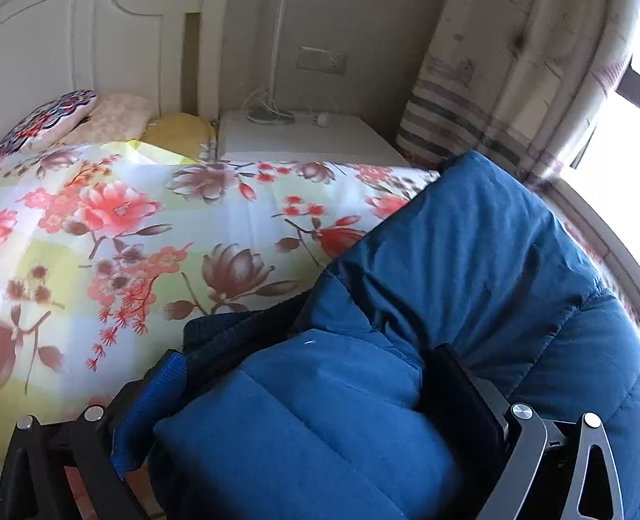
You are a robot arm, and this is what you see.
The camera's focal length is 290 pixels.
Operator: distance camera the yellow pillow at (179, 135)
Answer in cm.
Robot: It's 65.2 centimeters away.
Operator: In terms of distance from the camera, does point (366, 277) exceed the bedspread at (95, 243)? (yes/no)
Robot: no
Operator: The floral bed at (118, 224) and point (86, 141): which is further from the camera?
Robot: Point (86, 141), it's more distant.
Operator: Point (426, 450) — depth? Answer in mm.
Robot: About 65 millimeters.
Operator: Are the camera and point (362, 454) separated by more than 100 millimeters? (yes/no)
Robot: no
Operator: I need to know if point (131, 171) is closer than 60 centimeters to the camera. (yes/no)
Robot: yes
